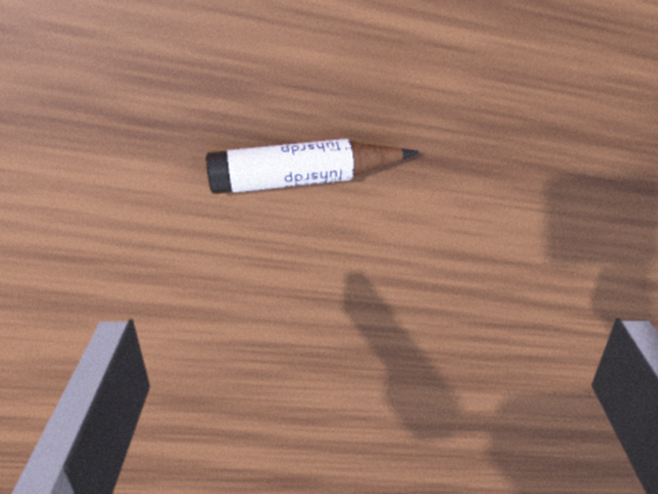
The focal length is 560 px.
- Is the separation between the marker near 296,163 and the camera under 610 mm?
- yes
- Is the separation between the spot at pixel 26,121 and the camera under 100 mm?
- no
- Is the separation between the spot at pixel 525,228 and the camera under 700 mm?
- yes
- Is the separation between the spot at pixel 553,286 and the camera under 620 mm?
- yes
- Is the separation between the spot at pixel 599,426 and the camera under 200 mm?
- no
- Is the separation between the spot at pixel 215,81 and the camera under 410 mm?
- yes
